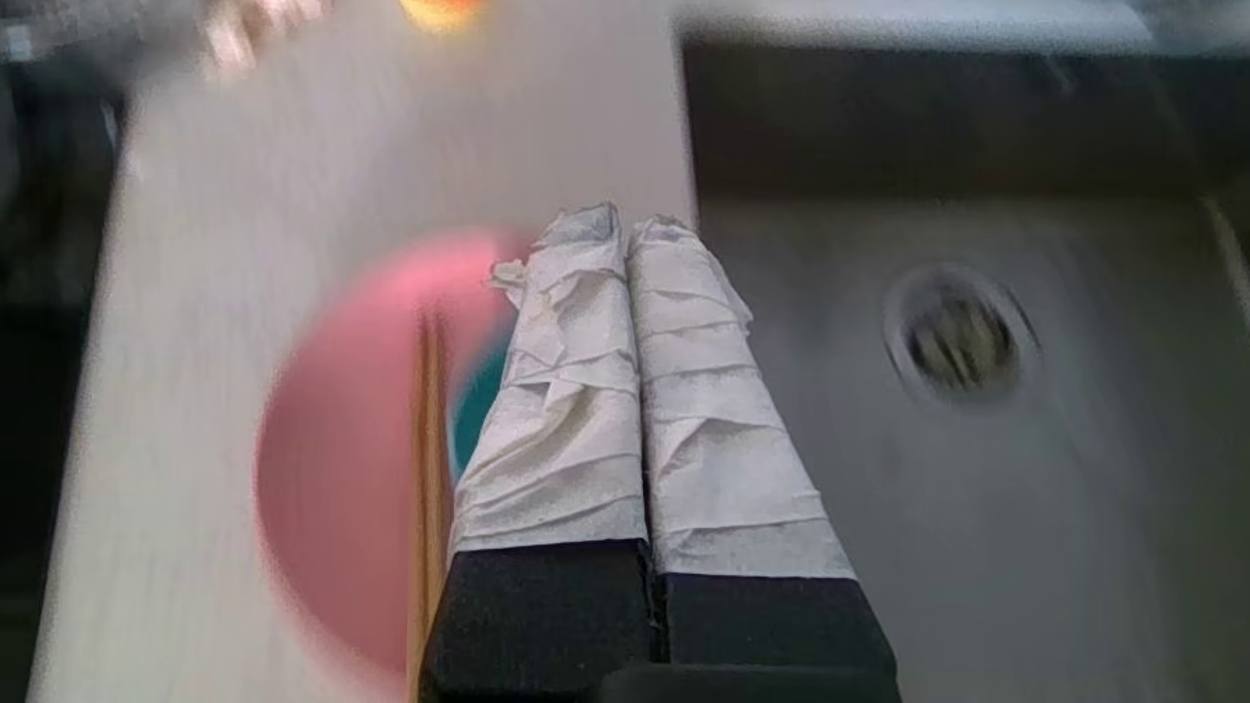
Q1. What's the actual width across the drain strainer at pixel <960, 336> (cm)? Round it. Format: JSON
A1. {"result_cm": 11}

